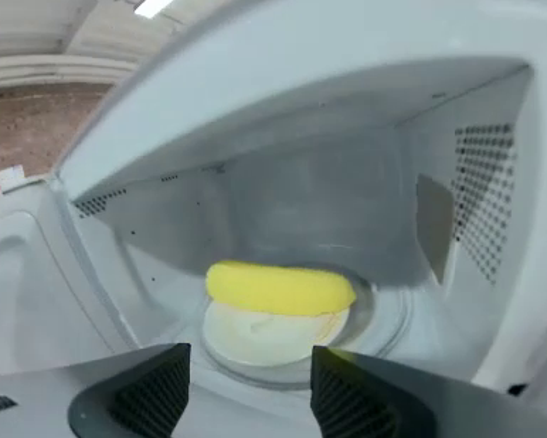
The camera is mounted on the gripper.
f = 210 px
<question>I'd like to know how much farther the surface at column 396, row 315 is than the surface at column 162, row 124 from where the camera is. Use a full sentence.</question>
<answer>The depth of the surface at column 396, row 315 exceeds that of the surface at column 162, row 124 by 8.9 cm.</answer>
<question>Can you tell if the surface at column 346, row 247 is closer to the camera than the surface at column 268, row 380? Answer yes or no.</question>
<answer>No</answer>
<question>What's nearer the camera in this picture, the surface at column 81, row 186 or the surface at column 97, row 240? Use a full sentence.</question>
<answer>Of the surface at column 97, row 240 and the surface at column 81, row 186, the one nearer the lens is the surface at column 81, row 186.</answer>
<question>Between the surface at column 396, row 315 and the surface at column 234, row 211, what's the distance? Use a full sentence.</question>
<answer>The 3D distance between the surface at column 396, row 315 and the surface at column 234, row 211 comes to 29.7 cm.</answer>
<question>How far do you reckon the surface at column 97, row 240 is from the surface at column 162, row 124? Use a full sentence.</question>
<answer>Between the surface at column 97, row 240 and the surface at column 162, row 124, the distance is 15.5 cm.</answer>
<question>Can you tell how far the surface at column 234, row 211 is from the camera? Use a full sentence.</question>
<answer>Relative to the camera, the surface at column 234, row 211 sits at a depth of 38.5 cm.</answer>
